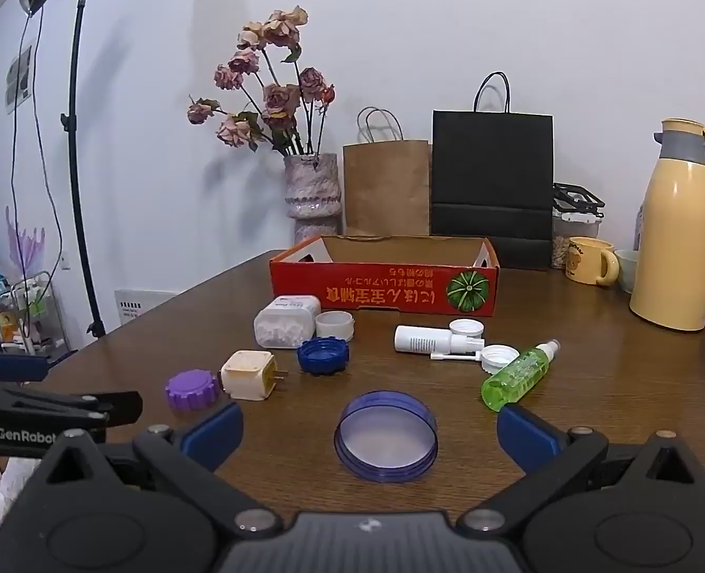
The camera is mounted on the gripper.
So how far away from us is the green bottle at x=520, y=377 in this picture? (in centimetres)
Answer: Looks like 24.7 cm.
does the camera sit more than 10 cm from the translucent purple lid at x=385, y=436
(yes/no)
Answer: yes
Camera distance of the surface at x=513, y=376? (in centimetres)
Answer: Its depth is about 24.7 cm.
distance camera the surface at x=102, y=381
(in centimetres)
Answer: 29.0 cm, roughly.
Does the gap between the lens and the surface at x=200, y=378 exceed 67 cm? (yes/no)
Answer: no
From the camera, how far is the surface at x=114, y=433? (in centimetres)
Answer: About 21.7 cm.
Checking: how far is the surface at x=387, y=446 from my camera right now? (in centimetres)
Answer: I'd estimate 19.9 cm.
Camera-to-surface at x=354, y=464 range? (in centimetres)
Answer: It's roughly 19.8 cm from the lens.
